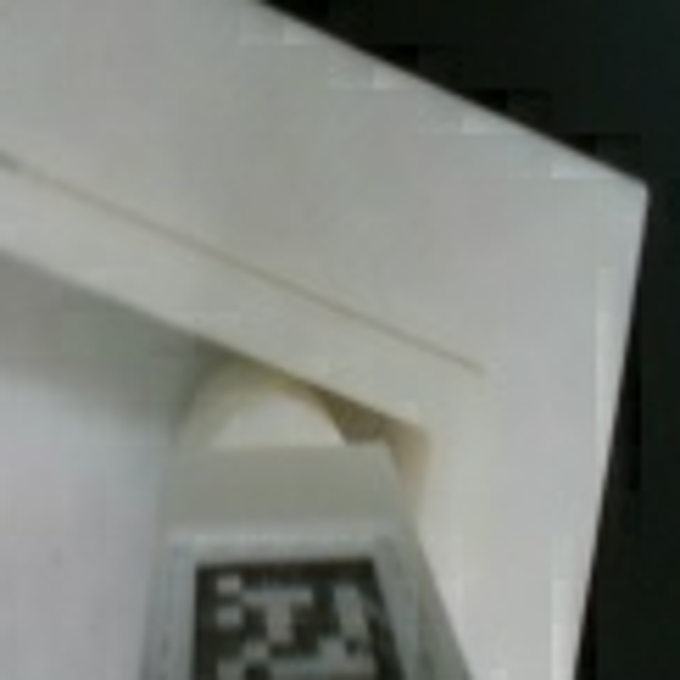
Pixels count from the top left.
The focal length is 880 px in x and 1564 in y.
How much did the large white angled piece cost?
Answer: Can't tell from the photo.
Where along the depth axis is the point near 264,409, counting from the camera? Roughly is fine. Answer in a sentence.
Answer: The distance between the camera and the point near 264,409 comes out to 5 inches.
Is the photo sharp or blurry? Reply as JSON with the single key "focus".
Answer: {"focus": "blurry"}
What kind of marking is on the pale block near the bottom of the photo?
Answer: It has a blocky, dark-and-light square pattern like a printed fiducial tag.
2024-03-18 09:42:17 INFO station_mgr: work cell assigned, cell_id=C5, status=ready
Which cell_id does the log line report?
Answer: C5
